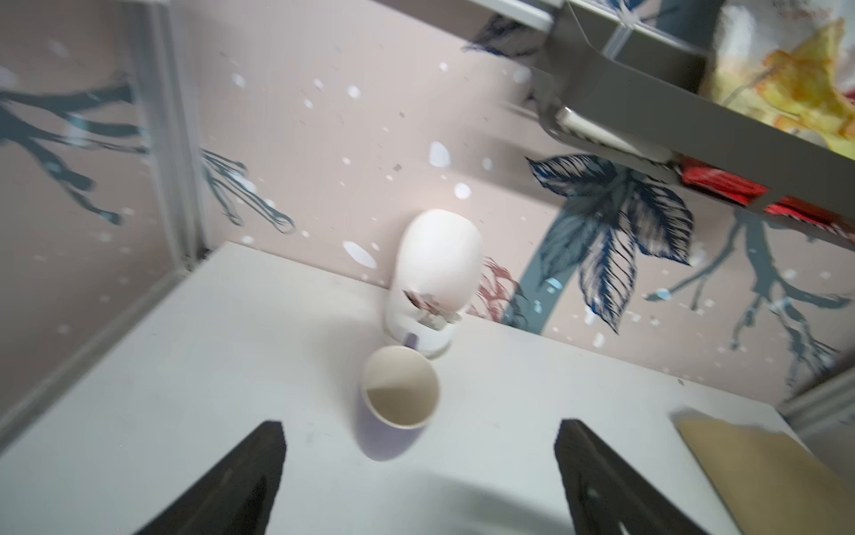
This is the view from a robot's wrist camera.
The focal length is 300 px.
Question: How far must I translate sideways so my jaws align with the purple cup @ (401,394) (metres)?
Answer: 0.026 to the left

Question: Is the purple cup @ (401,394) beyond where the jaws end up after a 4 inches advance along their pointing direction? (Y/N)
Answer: Y

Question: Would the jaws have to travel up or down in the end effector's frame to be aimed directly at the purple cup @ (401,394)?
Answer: down

